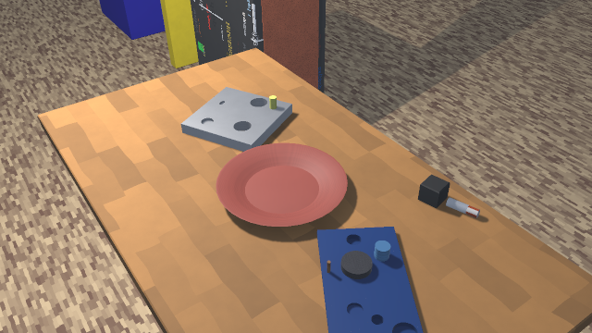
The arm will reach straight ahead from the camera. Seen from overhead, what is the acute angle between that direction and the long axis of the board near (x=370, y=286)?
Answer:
2 degrees
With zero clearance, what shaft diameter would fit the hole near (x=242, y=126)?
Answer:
3 cm
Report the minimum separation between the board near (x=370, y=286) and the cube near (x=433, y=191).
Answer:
8 cm
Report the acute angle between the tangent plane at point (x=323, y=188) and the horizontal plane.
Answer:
20 degrees
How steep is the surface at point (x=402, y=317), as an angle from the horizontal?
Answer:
1 degree
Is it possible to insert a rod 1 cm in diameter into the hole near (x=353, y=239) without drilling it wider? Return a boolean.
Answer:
true
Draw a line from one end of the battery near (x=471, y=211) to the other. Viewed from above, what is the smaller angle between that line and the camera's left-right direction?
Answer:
36 degrees
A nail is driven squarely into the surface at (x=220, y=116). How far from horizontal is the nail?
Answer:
90 degrees
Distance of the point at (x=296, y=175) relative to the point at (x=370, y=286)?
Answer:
26 cm
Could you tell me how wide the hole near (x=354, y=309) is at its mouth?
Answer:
2 cm
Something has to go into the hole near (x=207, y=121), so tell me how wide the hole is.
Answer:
2 cm
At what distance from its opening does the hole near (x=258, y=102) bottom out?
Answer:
2 cm
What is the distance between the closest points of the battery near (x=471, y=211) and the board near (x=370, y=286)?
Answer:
10 cm
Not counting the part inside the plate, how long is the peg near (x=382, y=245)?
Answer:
2 cm
